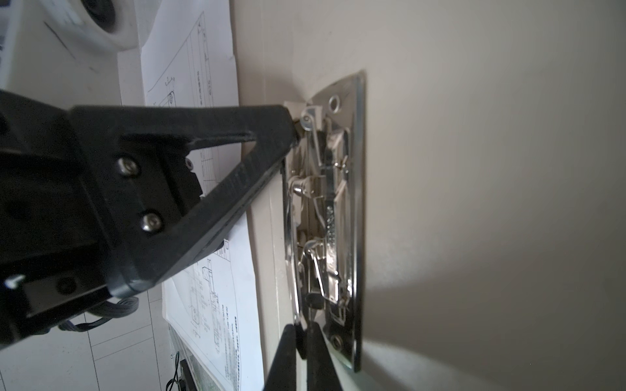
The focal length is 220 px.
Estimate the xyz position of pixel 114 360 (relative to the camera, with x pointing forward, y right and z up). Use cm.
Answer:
(57.3, -49.7, -37.3)

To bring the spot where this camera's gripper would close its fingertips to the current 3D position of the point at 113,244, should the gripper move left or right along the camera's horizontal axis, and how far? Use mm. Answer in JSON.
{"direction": "left", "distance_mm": 75}

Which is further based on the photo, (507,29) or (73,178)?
(73,178)

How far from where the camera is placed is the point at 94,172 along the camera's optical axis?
0.084 m

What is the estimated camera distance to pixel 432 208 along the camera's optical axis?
55mm

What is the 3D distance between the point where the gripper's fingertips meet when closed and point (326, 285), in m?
0.022

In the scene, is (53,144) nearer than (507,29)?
No

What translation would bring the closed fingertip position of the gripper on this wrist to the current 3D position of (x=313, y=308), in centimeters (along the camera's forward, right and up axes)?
(0.7, 0.6, 0.8)

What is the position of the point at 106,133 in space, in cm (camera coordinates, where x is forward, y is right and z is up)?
(8.6, -7.7, 2.8)

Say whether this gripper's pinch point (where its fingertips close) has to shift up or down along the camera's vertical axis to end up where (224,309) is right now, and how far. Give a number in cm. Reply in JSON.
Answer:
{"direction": "down", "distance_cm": 2.6}

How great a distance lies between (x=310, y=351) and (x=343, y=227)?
0.136 ft

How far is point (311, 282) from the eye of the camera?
0.100 meters

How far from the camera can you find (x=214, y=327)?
0.647 ft

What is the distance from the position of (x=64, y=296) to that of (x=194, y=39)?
0.156 meters

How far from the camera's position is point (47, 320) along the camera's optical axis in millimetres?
84

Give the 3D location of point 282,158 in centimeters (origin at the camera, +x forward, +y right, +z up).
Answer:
(9.6, -0.9, 2.0)

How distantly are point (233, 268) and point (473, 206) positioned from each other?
0.484 feet

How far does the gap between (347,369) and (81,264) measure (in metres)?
0.117

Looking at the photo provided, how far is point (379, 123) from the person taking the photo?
6.3cm

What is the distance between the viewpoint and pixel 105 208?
0.085 metres

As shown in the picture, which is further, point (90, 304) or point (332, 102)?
point (90, 304)

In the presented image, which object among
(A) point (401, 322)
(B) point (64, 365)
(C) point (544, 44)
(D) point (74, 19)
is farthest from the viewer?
(B) point (64, 365)

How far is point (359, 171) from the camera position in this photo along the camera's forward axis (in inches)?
2.76

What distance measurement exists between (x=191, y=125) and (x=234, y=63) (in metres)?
0.053

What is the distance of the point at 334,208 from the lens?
85 mm

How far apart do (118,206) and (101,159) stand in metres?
0.018

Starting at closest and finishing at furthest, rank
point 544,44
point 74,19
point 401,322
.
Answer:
point 544,44 < point 401,322 < point 74,19
